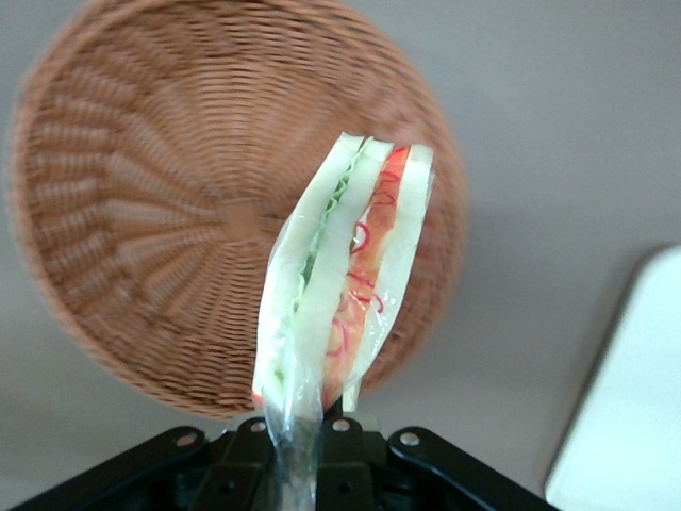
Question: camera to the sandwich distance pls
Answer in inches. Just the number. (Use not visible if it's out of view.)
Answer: 5.4

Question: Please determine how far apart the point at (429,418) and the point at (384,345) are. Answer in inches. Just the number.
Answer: 4.6

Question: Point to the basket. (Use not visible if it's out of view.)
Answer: (161,213)

